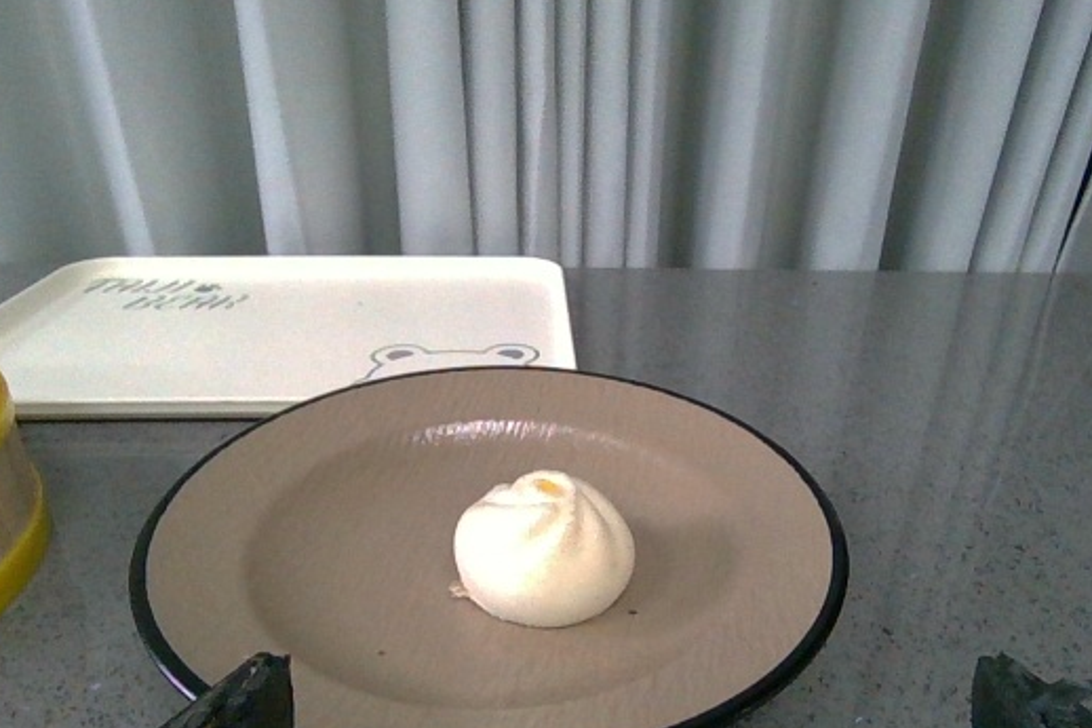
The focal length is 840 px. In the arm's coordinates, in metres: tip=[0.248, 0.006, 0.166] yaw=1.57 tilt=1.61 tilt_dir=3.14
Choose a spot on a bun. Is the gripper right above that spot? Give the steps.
Bun: at (547, 547)
Spot straight below the gripper: below the picture
Error right in the picture ≈ -0.009 m
Error up in the picture ≈ 0.136 m
Picture right, in the arm's axes = (cos(yaw), sin(yaw)) = (cos(1.57), sin(1.57)) = (0.001, 1.000)
Picture up, in the arm's axes = (-sin(yaw), cos(yaw)) = (-1.000, 0.001)
Move = error right · picture right + error up · picture up = -0.009 · (0.001, 1.000) + 0.136 · (-1.000, 0.001) = (-0.136, -0.009) m
Goal = tip + move = (0.248, 0.006) + (-0.136, -0.009) = (0.112, -0.003) m
Distance to move = √((-0.136)² + (-0.009)²) = 0.136 m
Lined up (within 0.02 m)? 0.136 ≥ 0.02, so no
